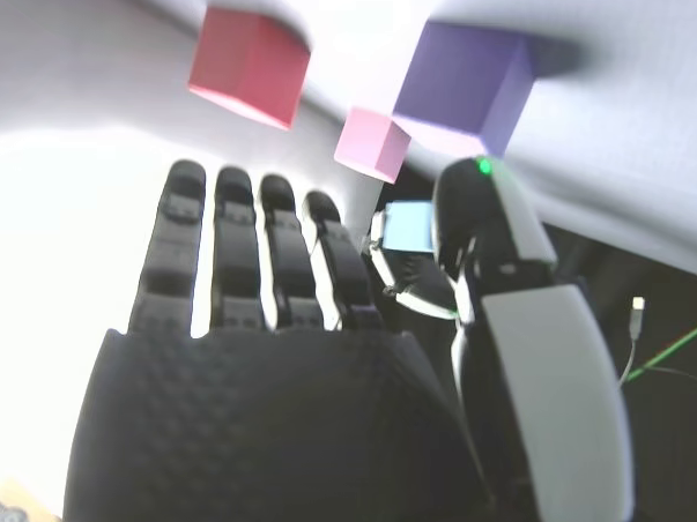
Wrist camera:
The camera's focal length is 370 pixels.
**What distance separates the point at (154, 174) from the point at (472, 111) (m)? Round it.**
Approximately 0.39 metres.

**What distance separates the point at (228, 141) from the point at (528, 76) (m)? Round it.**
Approximately 0.39 metres.

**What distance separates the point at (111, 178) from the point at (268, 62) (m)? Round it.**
Approximately 0.24 metres.

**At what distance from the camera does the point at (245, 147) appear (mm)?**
Approximately 502 millimetres.

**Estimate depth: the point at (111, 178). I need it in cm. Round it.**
Approximately 40 centimetres.

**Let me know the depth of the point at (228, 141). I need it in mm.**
Approximately 482 millimetres.

